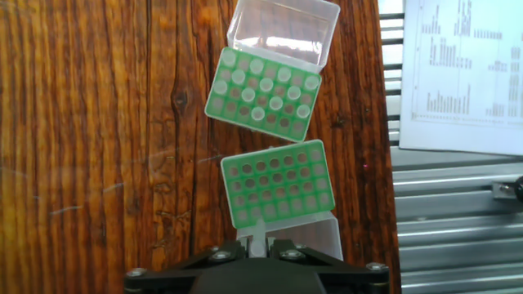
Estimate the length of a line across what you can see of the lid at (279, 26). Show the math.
Real span ≈ 15.4 cm
Opposite edges: (233, 15), (331, 39)
Span in the image = √((331 - 233)² + (39 - 15)²) = 101 px
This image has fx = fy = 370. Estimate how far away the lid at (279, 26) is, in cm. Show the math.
Depth = focal length × real span / span in the image = 370 × 15.4 / 101 = 56.4 cm
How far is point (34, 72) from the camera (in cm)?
55.8
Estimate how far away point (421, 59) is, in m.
0.584
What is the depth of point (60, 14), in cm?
56.2
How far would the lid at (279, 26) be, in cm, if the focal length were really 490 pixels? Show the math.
Depth = focal length × real span / span in the image = 490 × 15.4 / 101 = 74.7 cm
